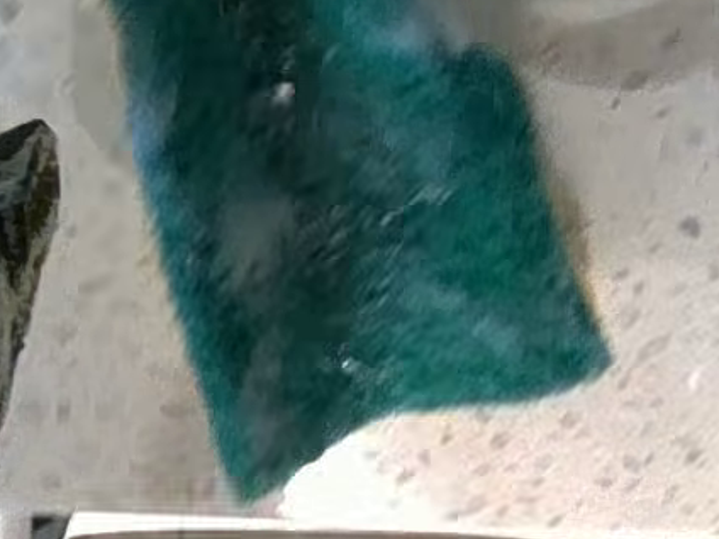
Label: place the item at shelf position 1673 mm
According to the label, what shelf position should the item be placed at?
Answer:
The item should be placed at shelf position 1673 mm.
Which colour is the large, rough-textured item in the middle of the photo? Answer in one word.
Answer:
Green
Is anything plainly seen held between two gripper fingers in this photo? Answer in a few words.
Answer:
No, not plainly seen
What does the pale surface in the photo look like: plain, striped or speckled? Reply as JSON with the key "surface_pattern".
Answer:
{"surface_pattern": "speckled"}
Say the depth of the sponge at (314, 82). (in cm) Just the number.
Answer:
12.6
